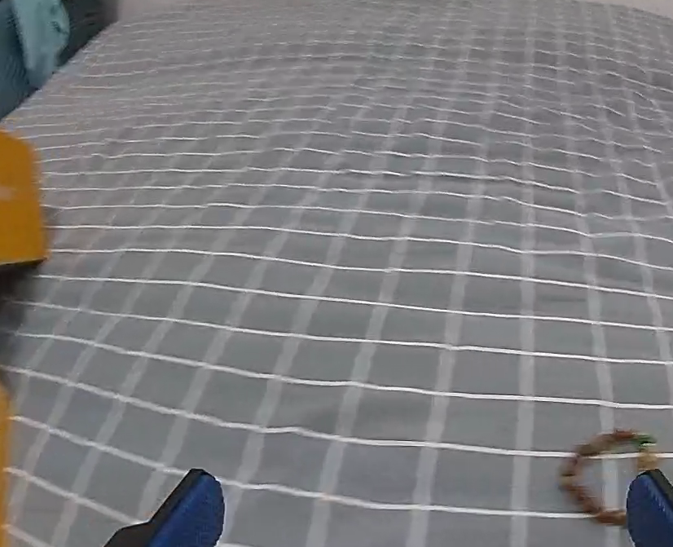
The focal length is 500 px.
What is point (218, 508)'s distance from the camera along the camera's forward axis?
105mm

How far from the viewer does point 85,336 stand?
34.7cm

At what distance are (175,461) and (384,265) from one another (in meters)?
0.20

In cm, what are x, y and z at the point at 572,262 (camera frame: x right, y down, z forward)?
(18.0, -1.2, 35.7)

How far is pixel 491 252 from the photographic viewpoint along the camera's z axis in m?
0.37

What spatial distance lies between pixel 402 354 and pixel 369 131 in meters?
0.32

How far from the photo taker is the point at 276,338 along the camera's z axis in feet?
1.06

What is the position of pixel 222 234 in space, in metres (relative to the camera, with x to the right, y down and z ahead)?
(-0.099, -0.035, 0.425)

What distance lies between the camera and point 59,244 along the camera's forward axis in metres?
0.46

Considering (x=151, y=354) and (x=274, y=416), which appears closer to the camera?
(x=274, y=416)

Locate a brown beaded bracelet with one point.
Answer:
(580, 487)

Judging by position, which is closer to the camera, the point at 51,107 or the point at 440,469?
the point at 440,469

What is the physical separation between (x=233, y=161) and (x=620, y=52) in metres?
0.61

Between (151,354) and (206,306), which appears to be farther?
(206,306)

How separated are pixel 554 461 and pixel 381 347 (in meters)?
0.13

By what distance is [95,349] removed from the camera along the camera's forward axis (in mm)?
334

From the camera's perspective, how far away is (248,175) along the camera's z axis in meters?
0.50

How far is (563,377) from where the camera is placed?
0.27m
